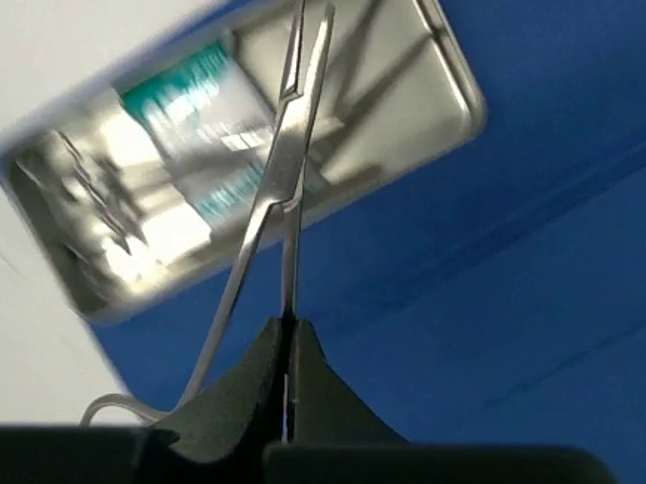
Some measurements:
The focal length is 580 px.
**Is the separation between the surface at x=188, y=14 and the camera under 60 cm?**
Yes

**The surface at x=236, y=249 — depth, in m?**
0.275 m

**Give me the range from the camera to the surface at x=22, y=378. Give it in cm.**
28.8 cm

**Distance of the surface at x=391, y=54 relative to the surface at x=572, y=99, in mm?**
85 mm

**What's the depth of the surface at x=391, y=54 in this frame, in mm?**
267 mm

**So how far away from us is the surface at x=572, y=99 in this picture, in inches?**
10.5 in

